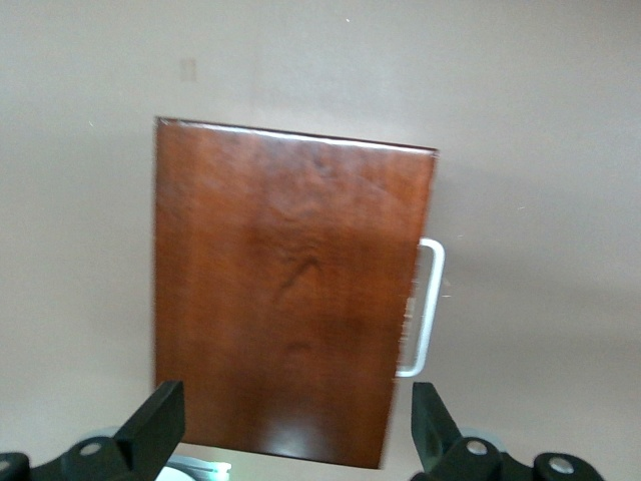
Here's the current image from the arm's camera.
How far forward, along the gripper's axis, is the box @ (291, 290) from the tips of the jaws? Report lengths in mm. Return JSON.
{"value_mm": 215}

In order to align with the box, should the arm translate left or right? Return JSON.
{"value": "left"}

